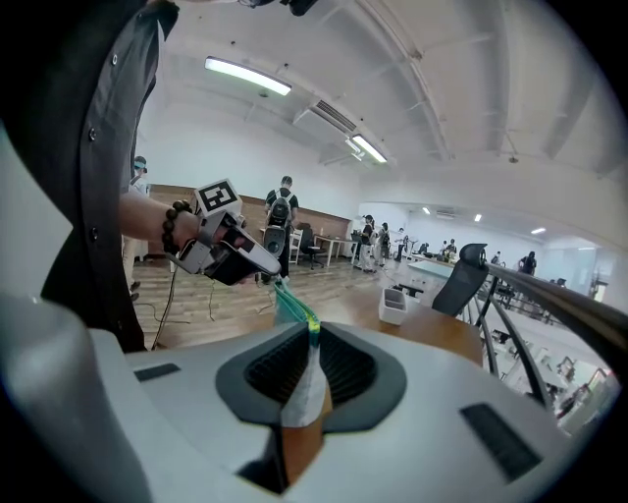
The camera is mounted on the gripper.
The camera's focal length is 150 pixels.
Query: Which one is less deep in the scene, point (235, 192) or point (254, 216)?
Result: point (235, 192)
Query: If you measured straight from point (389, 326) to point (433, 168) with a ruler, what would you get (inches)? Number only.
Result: 170.7
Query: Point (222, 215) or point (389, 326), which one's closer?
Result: point (222, 215)
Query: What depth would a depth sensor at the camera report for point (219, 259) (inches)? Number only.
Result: 8.9
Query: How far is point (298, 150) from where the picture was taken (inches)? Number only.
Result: 127.8
